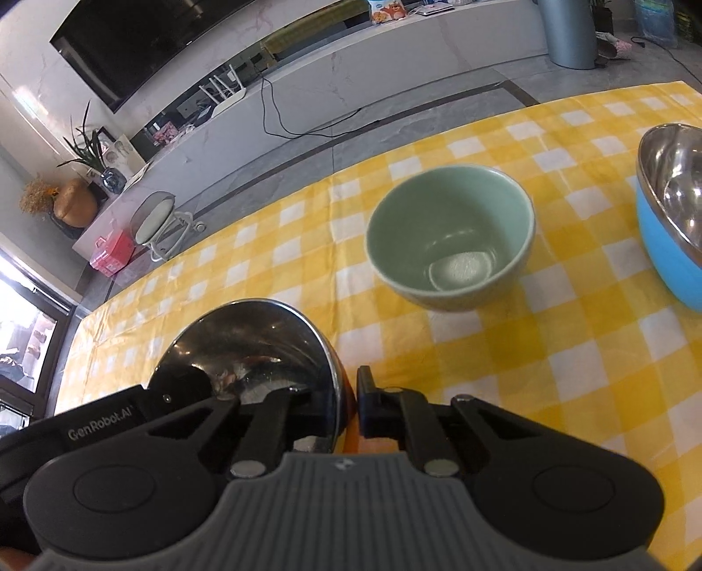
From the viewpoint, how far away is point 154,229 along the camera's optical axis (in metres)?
1.223

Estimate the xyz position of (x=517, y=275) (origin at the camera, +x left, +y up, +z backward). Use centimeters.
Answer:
(-8.7, 1.0, -15.1)

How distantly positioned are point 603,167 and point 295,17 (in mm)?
1568

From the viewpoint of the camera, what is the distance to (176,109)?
142.2 centimetres

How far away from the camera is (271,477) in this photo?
0.053 metres

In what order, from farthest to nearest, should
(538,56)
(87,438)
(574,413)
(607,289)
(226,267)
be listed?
(538,56) → (226,267) → (607,289) → (574,413) → (87,438)

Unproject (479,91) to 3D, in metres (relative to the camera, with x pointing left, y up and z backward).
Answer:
(-0.521, 0.792, -1.023)

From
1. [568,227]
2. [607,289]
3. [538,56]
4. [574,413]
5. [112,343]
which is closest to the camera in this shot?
[574,413]

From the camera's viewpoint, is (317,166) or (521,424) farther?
(317,166)

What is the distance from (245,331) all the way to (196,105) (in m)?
1.783

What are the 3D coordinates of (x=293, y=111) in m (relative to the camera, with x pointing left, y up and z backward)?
(0.233, 0.821, -1.298)

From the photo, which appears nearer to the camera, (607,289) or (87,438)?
(87,438)

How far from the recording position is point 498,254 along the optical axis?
193mm

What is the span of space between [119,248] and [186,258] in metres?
1.709

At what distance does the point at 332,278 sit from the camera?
0.858 feet

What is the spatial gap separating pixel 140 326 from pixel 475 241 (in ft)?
1.332

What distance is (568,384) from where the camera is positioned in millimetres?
144

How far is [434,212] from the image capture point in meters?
0.204

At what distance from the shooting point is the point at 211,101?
4.524 feet

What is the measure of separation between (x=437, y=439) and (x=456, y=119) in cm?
118.0

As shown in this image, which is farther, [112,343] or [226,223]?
[226,223]

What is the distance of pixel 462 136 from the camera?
0.937 ft

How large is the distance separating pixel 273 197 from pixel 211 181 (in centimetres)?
59.7
